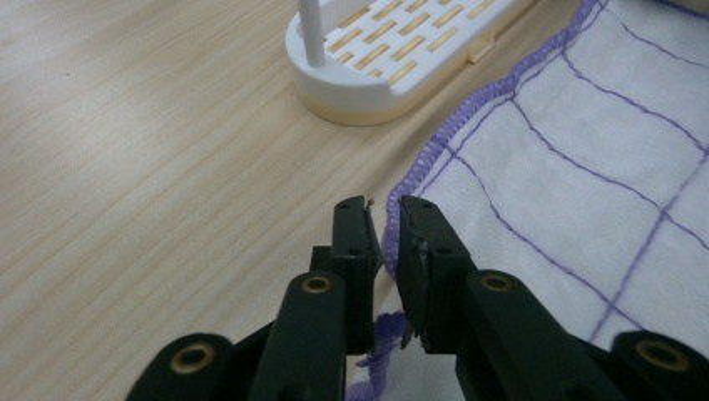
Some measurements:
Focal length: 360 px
Which is closer: point (x=377, y=383), point (x=490, y=151)?
=> point (x=377, y=383)
Work out whether point (x=104, y=39) or point (x=296, y=142) is the more distant one.
=> point (x=104, y=39)
From where this photo was taken, how far away is the cloth seen at (x=586, y=166) (centimetres)? Leave out the unit.
=> 15
Tell me how far into the scene point (x=555, y=248) sits, measured from the camera. Give it in centimetres. Leave out the unit.
=> 12
how far the cloth seen at (x=586, y=166) from point (x=64, y=20)
Give it in centimetres. Leave out the unit.
=> 29
How far does point (x=415, y=172) lie from the point of view of this shot (centimetres)? Leave out the unit.
=> 15
